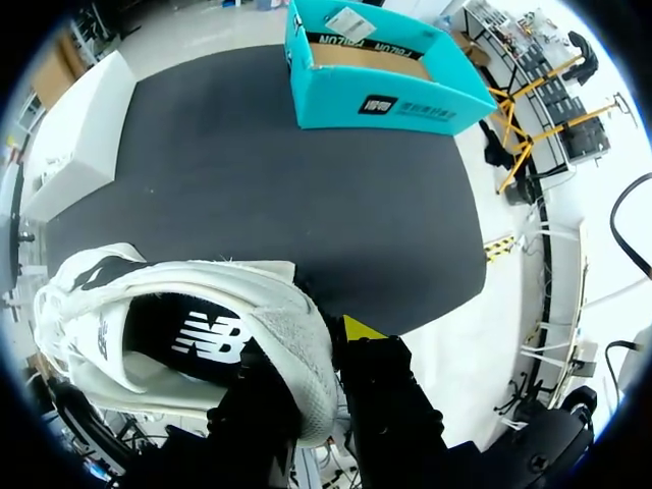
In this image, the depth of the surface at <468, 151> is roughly 56.9 in.
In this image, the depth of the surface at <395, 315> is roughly 14.5 in.
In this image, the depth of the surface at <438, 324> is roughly 49.7 in.
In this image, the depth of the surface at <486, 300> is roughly 54.4 in.
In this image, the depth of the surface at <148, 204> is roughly 11.2 in.
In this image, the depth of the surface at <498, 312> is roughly 55.8 in.
